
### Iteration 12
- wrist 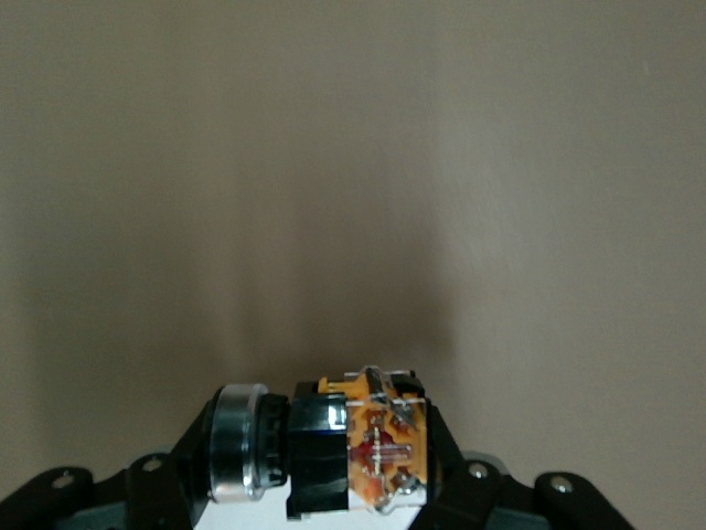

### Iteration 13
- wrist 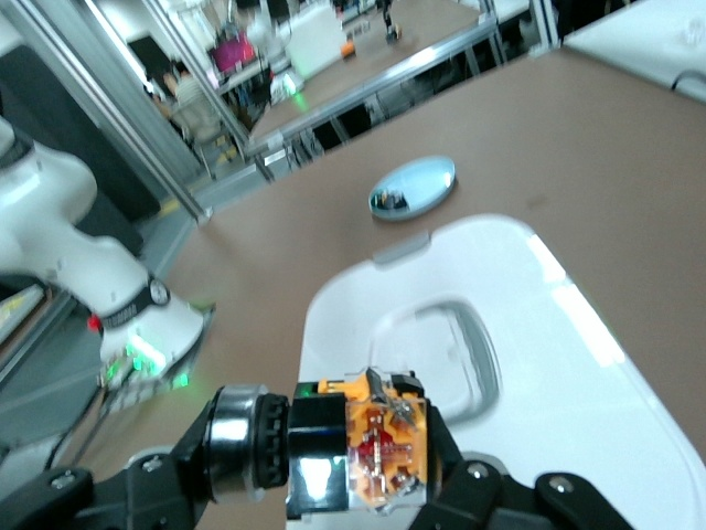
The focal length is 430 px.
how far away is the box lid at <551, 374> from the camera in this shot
0.283 m
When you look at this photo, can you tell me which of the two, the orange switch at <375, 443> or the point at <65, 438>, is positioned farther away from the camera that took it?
the point at <65, 438>
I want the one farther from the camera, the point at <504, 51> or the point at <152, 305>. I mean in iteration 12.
the point at <152, 305>
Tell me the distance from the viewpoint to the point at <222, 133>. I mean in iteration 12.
0.237 m
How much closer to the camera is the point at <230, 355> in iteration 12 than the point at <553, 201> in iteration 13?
0.407 m
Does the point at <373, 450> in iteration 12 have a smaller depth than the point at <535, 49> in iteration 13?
yep
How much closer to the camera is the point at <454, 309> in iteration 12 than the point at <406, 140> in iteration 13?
0.888 m
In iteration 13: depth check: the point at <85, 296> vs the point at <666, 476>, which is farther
the point at <85, 296>
